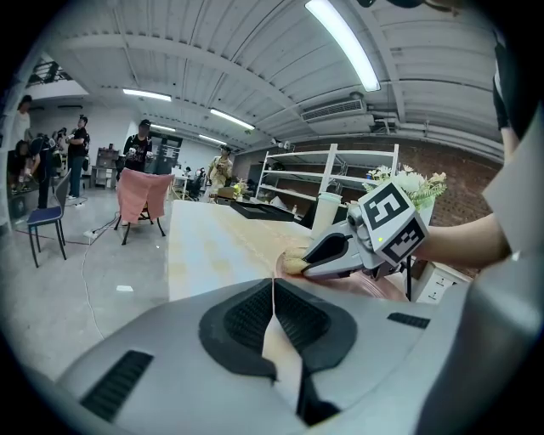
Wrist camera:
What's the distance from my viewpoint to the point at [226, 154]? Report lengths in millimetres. 2537 mm
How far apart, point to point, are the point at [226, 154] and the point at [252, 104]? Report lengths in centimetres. 150.2 cm
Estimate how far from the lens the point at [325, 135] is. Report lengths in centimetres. 258.1 cm
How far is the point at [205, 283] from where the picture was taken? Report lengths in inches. 6.0 in
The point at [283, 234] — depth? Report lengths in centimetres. 47.6 cm
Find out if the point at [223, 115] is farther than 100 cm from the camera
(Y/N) Y
